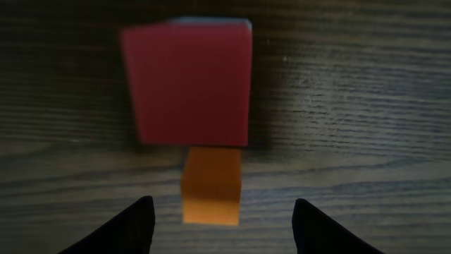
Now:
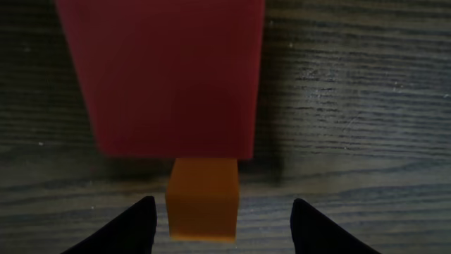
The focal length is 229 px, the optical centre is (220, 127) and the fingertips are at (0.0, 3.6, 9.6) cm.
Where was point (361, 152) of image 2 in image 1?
[349, 150]
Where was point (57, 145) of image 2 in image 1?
[87, 142]
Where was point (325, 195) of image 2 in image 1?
[319, 188]
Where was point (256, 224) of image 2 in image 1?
[258, 214]
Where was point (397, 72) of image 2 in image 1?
[376, 81]
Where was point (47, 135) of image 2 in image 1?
[80, 133]
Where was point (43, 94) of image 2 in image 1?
[79, 98]
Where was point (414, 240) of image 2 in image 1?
[404, 232]
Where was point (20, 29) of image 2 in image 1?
[66, 47]
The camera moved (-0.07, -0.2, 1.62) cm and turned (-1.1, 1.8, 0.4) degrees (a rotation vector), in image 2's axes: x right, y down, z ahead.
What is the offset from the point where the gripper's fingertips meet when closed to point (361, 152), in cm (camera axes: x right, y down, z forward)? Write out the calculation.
Same point in image 1: (349, 150)
Lens distortion: small
Without the rotation = (349, 150) rotated by (1.1, -1.8, -0.4) degrees = (340, 144)
Shift in x = 340 − 361 = -21 px
Pixels from centre = 340 − 220 = 120 px
Depth = (focal length × move right − pixels from centre × move ahead) ÷ shift = (229 × (-0.07) − 120 × 1.62) ÷ (-21) = (-16.03 − 194.4) ÷ (-21) = -210.43 ÷ (-21) = 10.0 cm
Right of the camera = (x − centre x) × depth ÷ focal length = (361 − 220) × 10.0 ÷ 229 = 6.2 cm
Down from the camera = (y − centre y) × depth ÷ focal length = (152 − 127) × 10.0 ÷ 229 = 1.1 cm
From the fingertips = (right, down, depth) − fingertips = (6.2, 1.1, 10.0) − (0.0, 3.6, 9.6) = (6.2, -2.5, 0.4) cm
Between the fingers? no
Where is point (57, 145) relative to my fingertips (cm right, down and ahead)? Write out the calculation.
Same point in image 1: (87, 142)
Lens distortion: small
Without the rotation = (87, 142) rotated by (1.1, -1.8, -0.4) degrees = (77, 139)
Shift in x = 77 − 57 = 20 px
Pixels from centre = 77 − 220 = -143 px
Depth = (focal length × move right − pixels from centre × move ahead) ÷ shift = (229 × (-0.07) − (-143) × 1.62) ÷ 20 = (-16.03 − (-231.66)) ÷ 20 = 215.63 ÷ 20 = 10.8 cm
Right of the camera = (x − centre x) × depth ÷ focal length = (57 − 220) × 10.8 ÷ 229 = -7.7 cm
Down from the camera = (y − centre y) × depth ÷ focal length = (145 − 127) × 10.8 ÷ 229 = 0.8 cm
From the fingertips = (right, down, depth) − fingertips = (-7.7, 0.8, 10.8) − (0.0, 3.6, 9.6) = (-7.7, -2.8, 1.2) cm
Between the fingers? no
